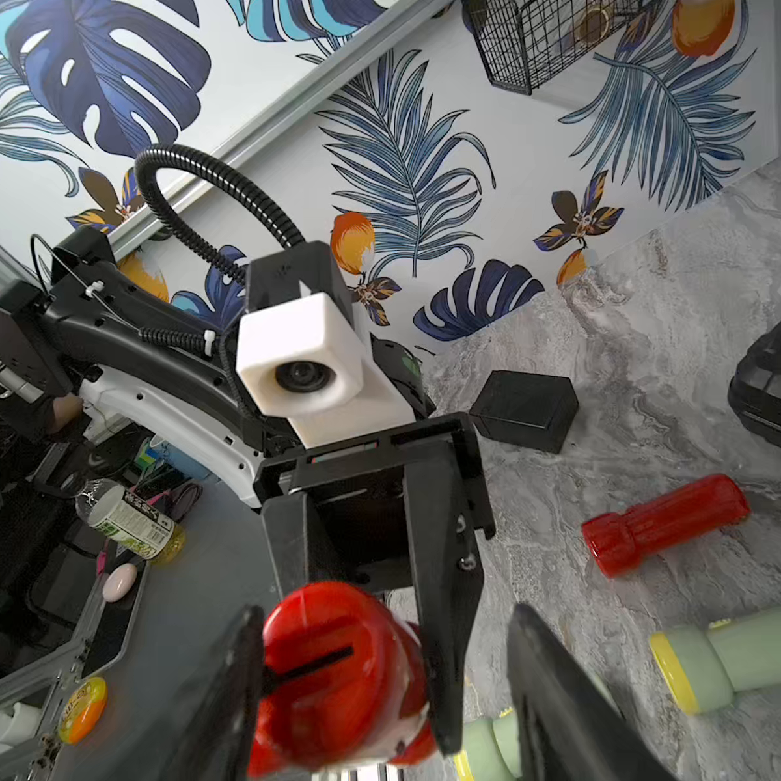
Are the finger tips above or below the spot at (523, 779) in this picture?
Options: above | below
above
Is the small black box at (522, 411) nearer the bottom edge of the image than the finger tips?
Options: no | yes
no
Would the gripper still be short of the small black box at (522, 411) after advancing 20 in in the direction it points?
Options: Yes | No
No
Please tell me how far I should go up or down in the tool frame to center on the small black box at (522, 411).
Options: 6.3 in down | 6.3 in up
6.3 in down
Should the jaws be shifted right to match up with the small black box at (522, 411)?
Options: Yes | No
Yes
